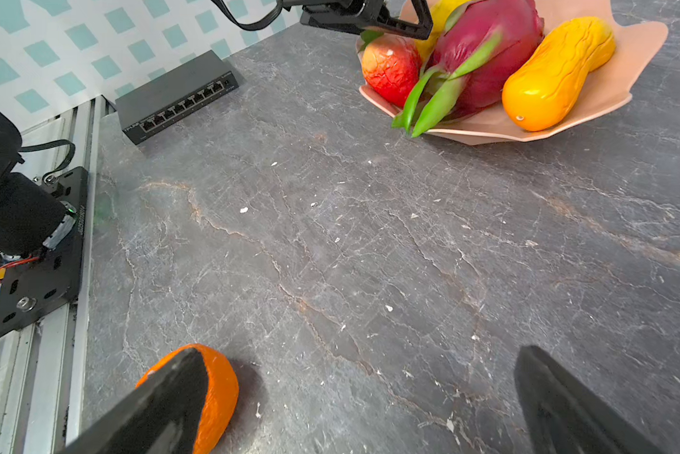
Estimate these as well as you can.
<question>As the frame is displayed, does the dragon fruit near <491, 38> sit down or up from the glossy round orange plastic fruit near <220, 406>?
(1) up
(2) down</question>
<answer>(1)</answer>
<question>Is the yellow fruit near <542, 88> narrower than 20 mm or not?
(1) Yes
(2) No</question>
<answer>(2)</answer>
<question>With the glossy round orange plastic fruit near <220, 406> as reference, pick right or left: where is the yellow fruit near <542, 88> in the image?
(1) right
(2) left</question>
<answer>(1)</answer>
<question>In the photo, is the glossy round orange plastic fruit near <220, 406> right or left of the dragon fruit near <491, 38>?
(1) right
(2) left</question>
<answer>(2)</answer>
<question>Which way does the yellow fruit near <542, 88> have to go in the picture to reach the glossy round orange plastic fruit near <220, 406>? Up or down?
(1) down
(2) up</question>
<answer>(1)</answer>
